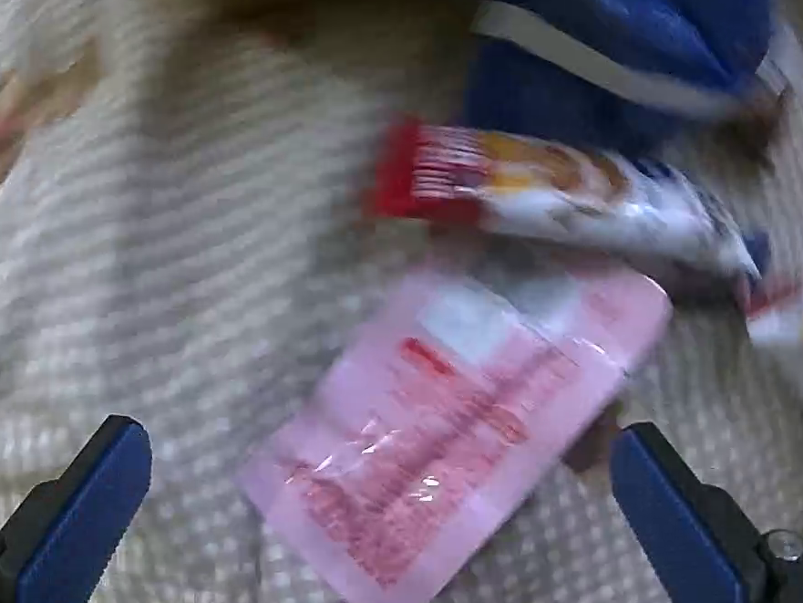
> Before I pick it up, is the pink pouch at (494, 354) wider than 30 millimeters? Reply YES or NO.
YES.
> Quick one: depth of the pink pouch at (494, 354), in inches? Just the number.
5.3
